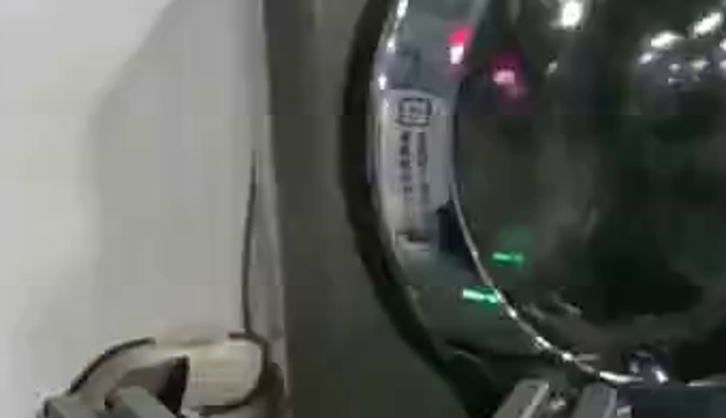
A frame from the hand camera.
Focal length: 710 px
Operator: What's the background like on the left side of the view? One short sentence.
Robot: It's a plain, pale grey-white surface with a soft shadow on it.
Operator: For this image, determine the depth of pixel 434,338. Reply in plain English.
Robot: The estimated depth of pixel 434,338 from the camera is 62.2 cm.
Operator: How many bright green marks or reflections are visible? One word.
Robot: Two
Operator: Report the depth value at the point @ 304,190. Reply in plain English.
Robot: From the look of it, the point @ 304,190 is 59.1 cm from the camera.
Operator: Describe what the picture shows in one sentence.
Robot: A blurry close-up of a shiny, dark rounded object with a chrome-like rim and a small printed label, next to a pale surface, with gripper parts along the bottom edge.
